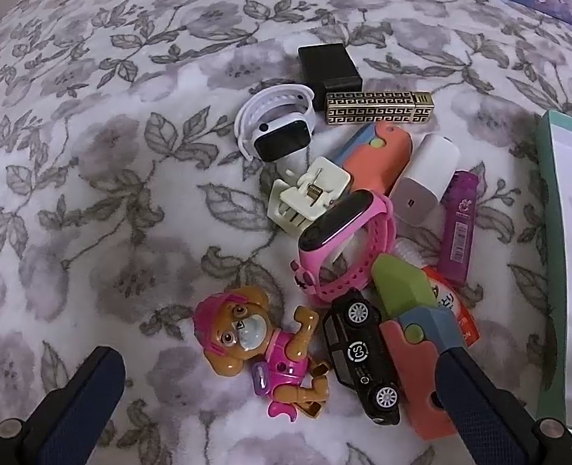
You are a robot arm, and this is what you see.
the spot at (427,68) distance from lens (cm) = 27.7
closest to lens, the spot at (281,269) or the spot at (370,205) = spot at (370,205)
camera range to the spot at (21,109) (cm) = 30.1
deeper object, the spot at (454,455) vs the spot at (378,143) = spot at (378,143)
